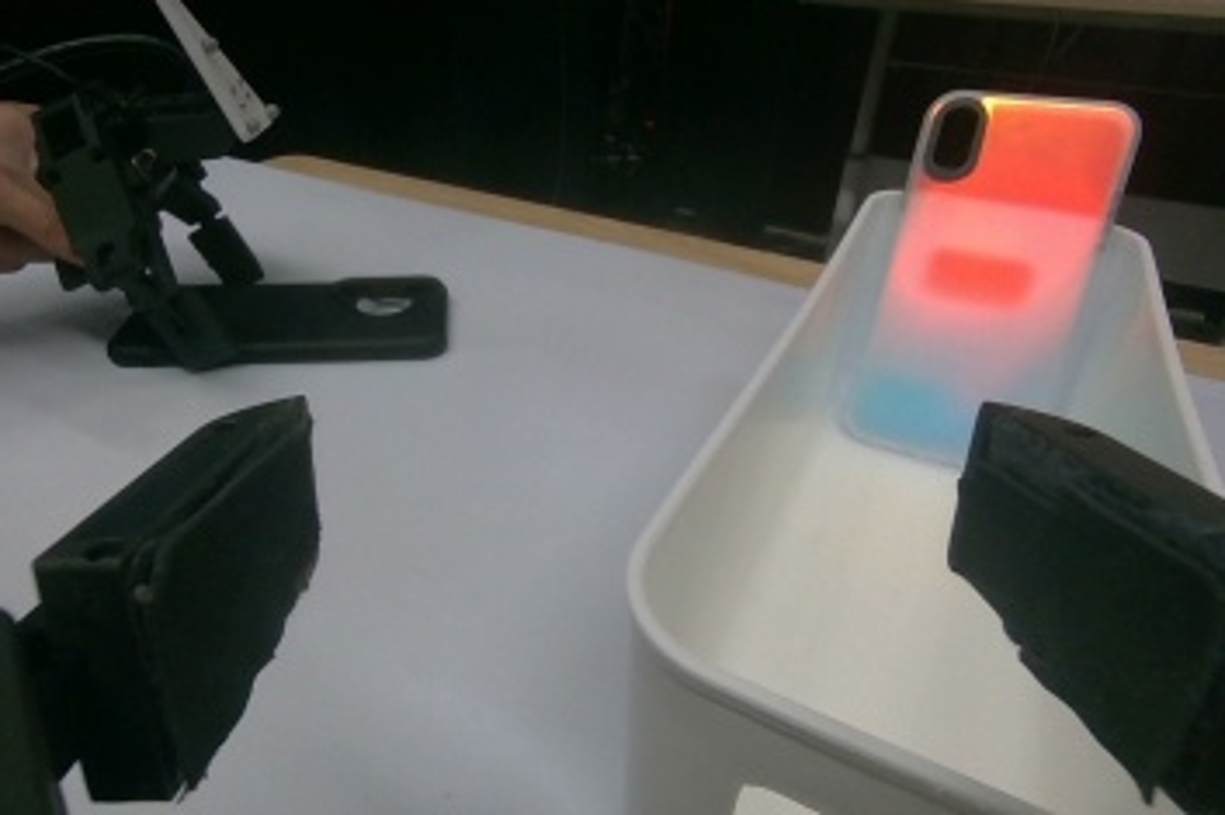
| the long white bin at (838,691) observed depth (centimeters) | 21.6 |
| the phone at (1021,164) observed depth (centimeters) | 29.0 |
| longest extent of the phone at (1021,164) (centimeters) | 14.3 |
